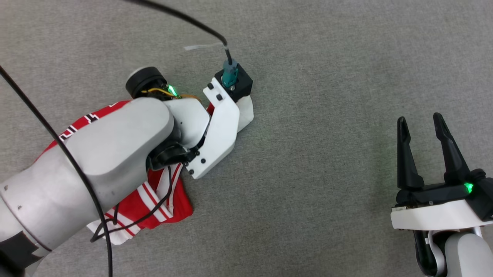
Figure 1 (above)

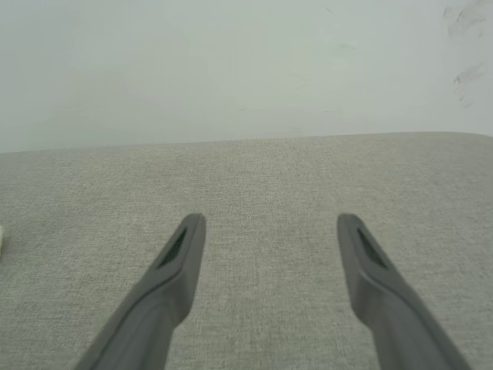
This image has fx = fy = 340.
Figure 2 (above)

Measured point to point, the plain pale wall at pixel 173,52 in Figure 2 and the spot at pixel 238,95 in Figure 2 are 11.8 centimeters apart.
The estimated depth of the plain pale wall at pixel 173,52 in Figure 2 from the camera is 52.3 centimeters.
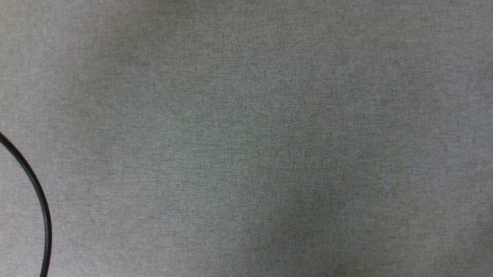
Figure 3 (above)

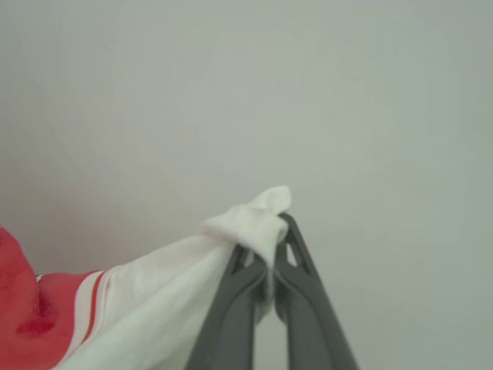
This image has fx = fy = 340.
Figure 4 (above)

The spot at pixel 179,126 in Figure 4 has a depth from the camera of 30.0 centimeters.
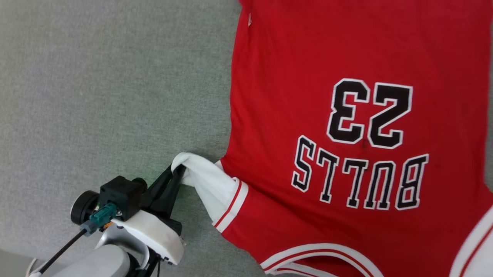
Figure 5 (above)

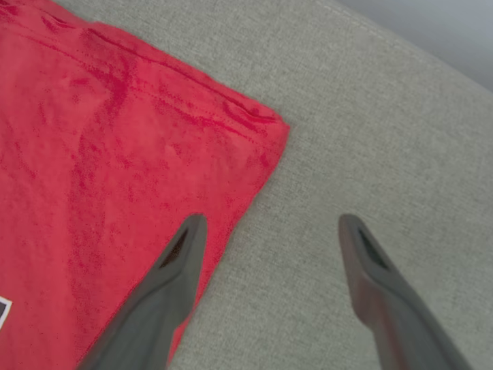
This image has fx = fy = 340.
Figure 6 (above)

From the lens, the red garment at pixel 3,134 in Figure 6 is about 18.0 centimeters away.
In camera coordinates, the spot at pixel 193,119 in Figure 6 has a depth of 18.6 centimeters.
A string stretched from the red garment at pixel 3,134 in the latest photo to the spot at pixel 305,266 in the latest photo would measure 17.8 centimeters.
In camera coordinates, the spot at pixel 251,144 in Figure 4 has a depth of 29.1 centimeters.
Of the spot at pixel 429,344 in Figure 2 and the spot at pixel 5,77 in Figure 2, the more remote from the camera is the spot at pixel 5,77 in Figure 2.
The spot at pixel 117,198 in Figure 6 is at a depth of 18.2 centimeters.
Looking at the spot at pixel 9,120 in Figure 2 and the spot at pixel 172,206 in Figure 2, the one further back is the spot at pixel 9,120 in Figure 2.
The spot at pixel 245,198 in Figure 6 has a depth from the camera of 18.5 centimeters.
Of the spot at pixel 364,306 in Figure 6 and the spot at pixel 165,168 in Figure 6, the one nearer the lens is the spot at pixel 364,306 in Figure 6.
